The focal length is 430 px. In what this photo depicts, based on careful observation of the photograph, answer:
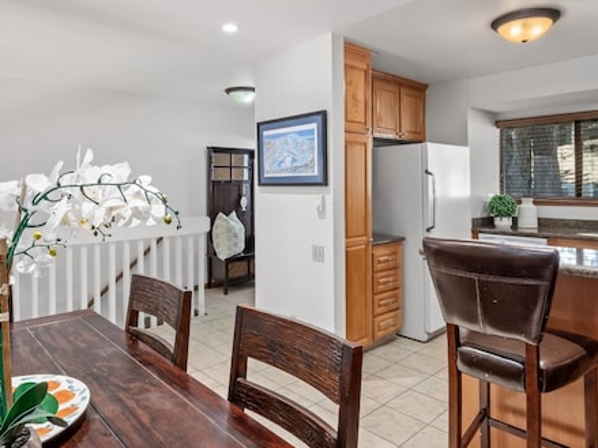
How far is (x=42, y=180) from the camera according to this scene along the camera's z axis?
808mm

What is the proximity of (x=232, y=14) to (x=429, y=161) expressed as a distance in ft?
6.61

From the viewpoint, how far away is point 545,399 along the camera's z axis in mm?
1941

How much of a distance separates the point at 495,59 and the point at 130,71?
11.0ft

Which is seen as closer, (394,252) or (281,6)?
(281,6)

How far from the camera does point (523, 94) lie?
403cm

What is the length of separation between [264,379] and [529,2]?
2949mm

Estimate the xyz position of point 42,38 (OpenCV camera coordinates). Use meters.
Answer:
(-1.92, -1.39, 3.00)

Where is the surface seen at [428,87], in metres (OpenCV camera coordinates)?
(1.37, -1.47, 4.58)

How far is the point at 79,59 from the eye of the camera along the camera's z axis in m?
3.51

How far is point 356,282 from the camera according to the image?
3.37 metres

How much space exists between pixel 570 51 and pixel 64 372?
4.10 m

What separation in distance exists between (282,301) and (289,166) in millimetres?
1075

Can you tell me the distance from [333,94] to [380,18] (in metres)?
0.58

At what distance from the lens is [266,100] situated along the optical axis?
349 centimetres

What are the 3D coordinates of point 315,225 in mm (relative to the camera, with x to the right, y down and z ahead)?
(112, 1, 3189)

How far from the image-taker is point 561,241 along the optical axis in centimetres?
423

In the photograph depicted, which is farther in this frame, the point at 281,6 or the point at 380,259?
the point at 380,259

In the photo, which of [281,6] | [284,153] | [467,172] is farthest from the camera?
[467,172]

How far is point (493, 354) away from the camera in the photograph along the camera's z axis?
1645mm

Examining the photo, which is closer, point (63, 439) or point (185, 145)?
point (63, 439)

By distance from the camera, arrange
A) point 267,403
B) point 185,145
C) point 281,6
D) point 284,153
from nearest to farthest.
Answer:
point 267,403
point 281,6
point 284,153
point 185,145

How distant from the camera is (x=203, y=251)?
435cm
